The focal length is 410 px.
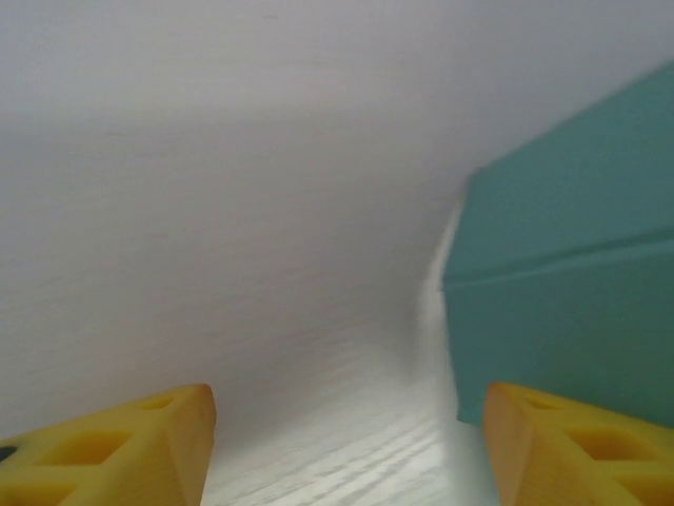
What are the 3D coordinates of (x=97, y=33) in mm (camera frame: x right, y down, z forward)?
(-55, -52, 96)

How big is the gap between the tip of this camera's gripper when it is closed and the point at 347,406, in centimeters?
2.6

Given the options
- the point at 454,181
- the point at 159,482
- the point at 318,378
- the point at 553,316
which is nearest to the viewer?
the point at 159,482

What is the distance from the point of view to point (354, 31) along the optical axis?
4.90 inches

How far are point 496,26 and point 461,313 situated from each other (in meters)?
0.106

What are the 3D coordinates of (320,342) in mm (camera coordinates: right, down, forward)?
(-4, 25, 115)

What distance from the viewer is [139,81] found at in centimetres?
9.9

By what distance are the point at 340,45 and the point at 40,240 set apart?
95 millimetres

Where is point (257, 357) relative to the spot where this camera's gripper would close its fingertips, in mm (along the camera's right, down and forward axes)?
(-22, -7, 15)

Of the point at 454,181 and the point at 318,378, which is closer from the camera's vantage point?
the point at 318,378

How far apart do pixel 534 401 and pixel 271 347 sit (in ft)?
0.208

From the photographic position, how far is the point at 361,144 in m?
0.124

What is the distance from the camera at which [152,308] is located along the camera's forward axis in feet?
0.322

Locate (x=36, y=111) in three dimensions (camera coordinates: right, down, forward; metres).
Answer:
(-0.066, -0.031, 0.090)

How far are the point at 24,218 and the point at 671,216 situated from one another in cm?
12.5

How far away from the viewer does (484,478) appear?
13.7 cm

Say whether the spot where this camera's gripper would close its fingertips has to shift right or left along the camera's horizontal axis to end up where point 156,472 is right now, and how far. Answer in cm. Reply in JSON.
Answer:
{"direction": "left", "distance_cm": 3.1}

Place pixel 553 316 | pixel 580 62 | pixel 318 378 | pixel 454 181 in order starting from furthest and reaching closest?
pixel 580 62, pixel 454 181, pixel 318 378, pixel 553 316

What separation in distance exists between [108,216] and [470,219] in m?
0.101

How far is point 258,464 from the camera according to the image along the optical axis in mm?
107

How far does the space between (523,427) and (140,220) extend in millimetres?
92

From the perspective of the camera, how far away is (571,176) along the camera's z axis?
94 mm

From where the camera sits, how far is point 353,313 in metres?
0.120

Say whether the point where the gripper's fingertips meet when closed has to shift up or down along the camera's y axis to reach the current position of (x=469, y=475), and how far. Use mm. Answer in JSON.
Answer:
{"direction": "down", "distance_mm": 38}

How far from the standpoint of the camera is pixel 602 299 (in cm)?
7.9

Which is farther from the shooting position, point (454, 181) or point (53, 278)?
point (454, 181)

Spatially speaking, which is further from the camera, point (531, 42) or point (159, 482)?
point (531, 42)
